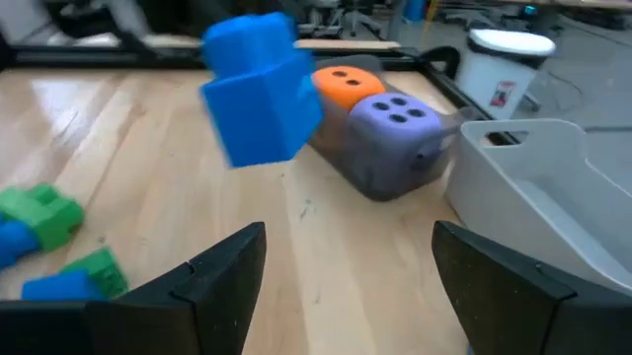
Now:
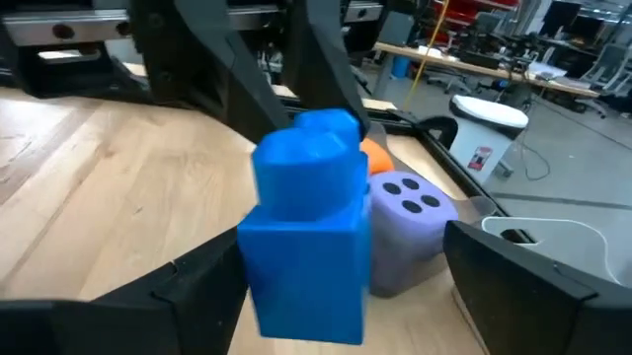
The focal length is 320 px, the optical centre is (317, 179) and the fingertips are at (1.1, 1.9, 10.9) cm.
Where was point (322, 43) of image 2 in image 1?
out of view
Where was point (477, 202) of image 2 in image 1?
[464, 112]
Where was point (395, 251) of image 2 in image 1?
[385, 156]
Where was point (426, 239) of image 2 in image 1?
[411, 141]
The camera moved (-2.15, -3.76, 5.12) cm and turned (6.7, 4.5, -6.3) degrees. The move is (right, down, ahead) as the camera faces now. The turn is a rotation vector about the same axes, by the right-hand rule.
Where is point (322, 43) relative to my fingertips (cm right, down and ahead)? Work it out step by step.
Same point in image 1: out of view, so can't triangulate
Estimated depth ≈ 13.1 cm
Right of the camera = (x − centre x) × depth ÷ focal length = (322 − 317) × 13.1 ÷ 320 = 0.2 cm
Down from the camera = (y − centre y) × depth ÷ focal length = (43 − 179) × 13.1 ÷ 320 = -5.6 cm
Offset = (right, down, depth) − fingertips = (0.2, -5.6, 13.1) − (1.1, 1.9, 10.9) = (-0.9, -7.5, 2.2) cm
If I closed now, would that point be between the fingertips? no
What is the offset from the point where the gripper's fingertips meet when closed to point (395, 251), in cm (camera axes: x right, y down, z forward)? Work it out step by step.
Same point in image 1: (385, 156)
Lens distortion: small
Without the rotation = (385, 156) rotated by (-6.7, -4.5, 6.3) degrees = (359, 200)
Shift in y = 200 − 251 = -51 px
Pixels from centre = 200 − 179 = 21 px
Depth = (focal length × move down − pixels from centre × move ahead) ÷ shift = (320 × (-3.76) − 21 × 5.12) ÷ (-51) = (-1203.2 − 107.52) ÷ (-51) = -1310.72 ÷ (-51) = 25.7 cm
Right of the camera = (x − centre x) × depth ÷ focal length = (395 − 317) × 25.7 ÷ 320 = 6.3 cm
Down from the camera = (y − centre y) × depth ÷ focal length = (251 − 179) × 25.7 ÷ 320 = 5.8 cm
Offset = (right, down, depth) − fingertips = (6.3, 5.8, 25.7) − (1.1, 1.9, 10.9) = (5.2, 3.9, 14.8) cm
If I closed now, would that point be between the fingertips? no
